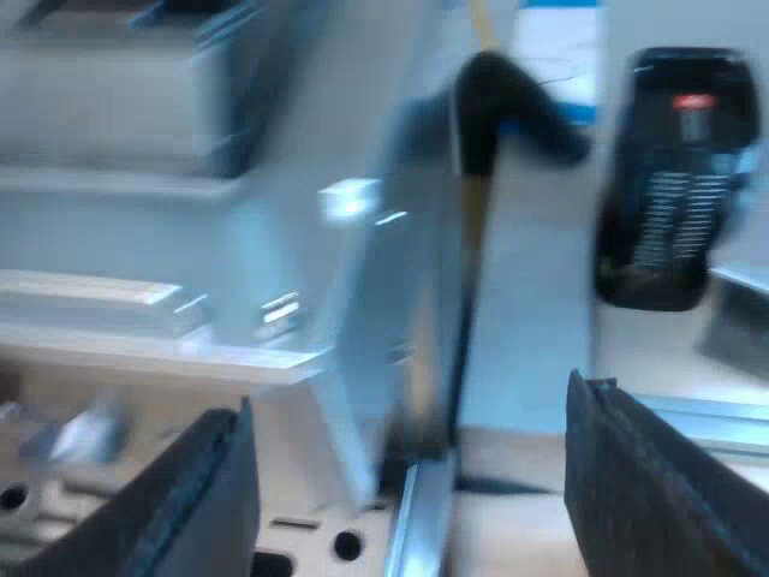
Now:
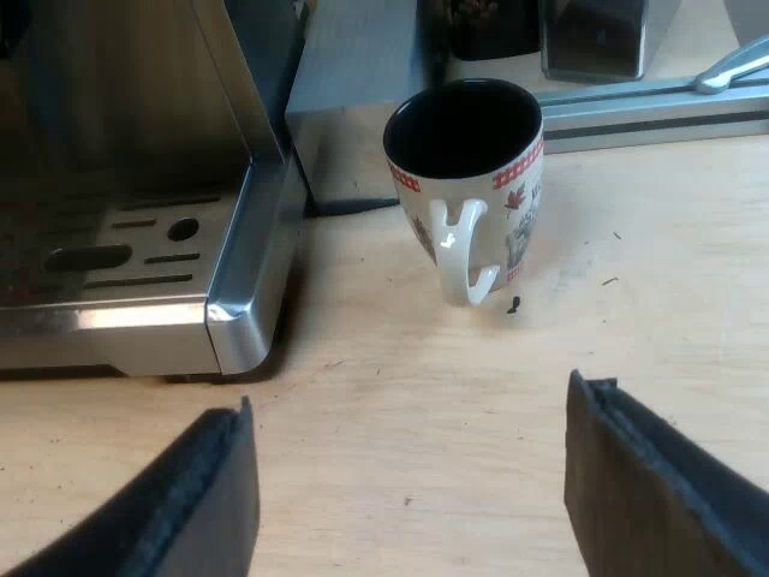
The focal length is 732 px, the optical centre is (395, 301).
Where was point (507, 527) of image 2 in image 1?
out of view
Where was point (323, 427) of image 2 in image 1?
out of view
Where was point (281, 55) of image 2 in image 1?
[455, 340]
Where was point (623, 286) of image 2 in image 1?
out of view
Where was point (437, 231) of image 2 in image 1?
out of view
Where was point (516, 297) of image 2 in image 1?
out of view
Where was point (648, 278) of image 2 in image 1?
out of view
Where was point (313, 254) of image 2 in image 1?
[459, 544]
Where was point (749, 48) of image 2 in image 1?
out of view
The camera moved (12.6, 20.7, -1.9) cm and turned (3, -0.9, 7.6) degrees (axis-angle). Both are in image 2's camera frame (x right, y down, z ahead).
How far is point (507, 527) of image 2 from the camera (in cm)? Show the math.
In image 1: out of view, so can't triangulate
Depth by eye ~ 34.1 cm
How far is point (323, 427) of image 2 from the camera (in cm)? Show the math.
In image 1: out of view, so can't triangulate
Depth by eye ~ 39.5 cm
